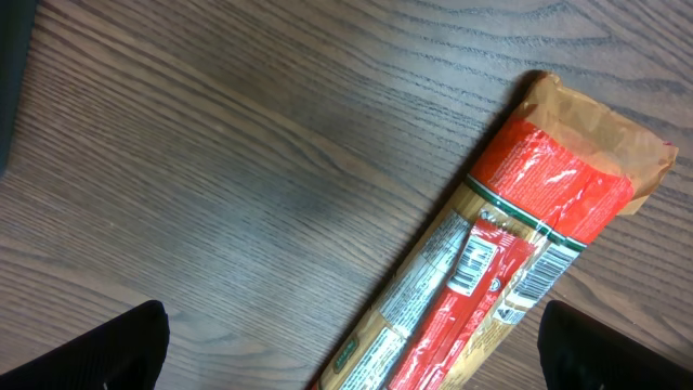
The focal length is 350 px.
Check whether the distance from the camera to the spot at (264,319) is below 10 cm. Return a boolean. False
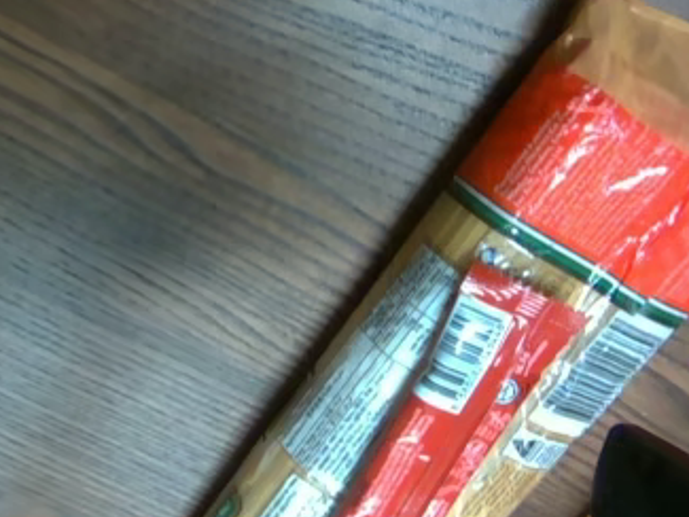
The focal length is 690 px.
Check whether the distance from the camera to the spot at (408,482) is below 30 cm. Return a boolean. True
